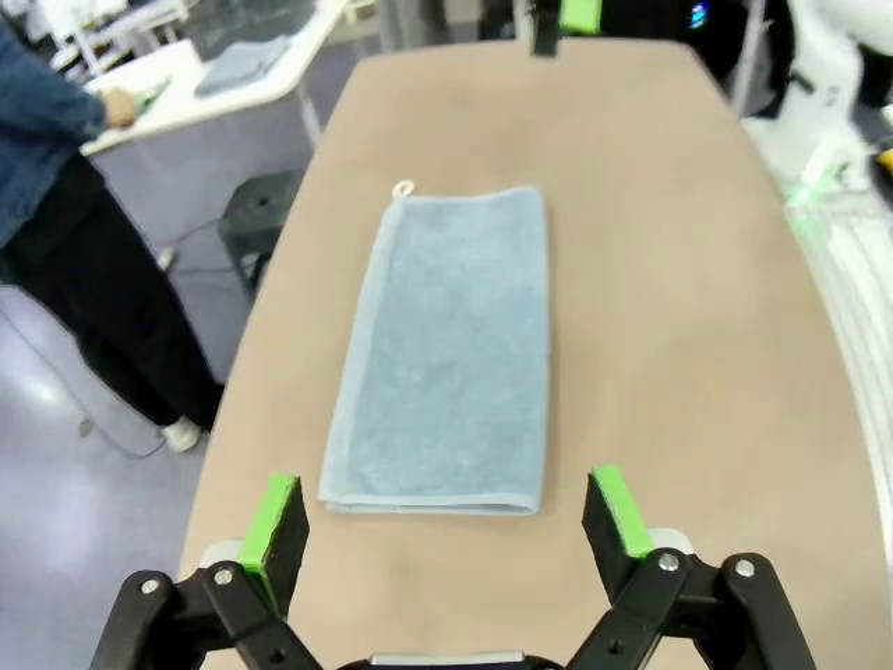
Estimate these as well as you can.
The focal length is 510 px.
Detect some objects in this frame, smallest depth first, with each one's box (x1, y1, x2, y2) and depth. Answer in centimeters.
- light blue towel: [320, 187, 550, 515]; 41.9 cm
- gray folded cloth: [195, 36, 290, 96]; 84.5 cm
- white table: [82, 0, 347, 155]; 89.4 cm
- black stool: [219, 169, 304, 299]; 137.4 cm

